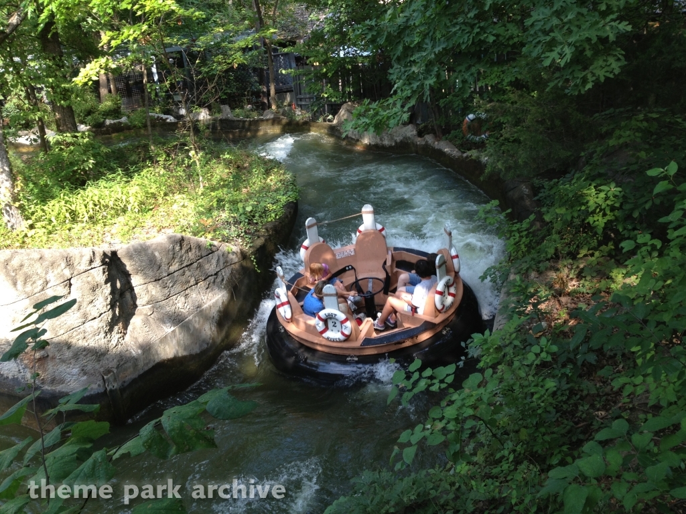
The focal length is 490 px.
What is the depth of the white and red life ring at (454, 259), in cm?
601.2
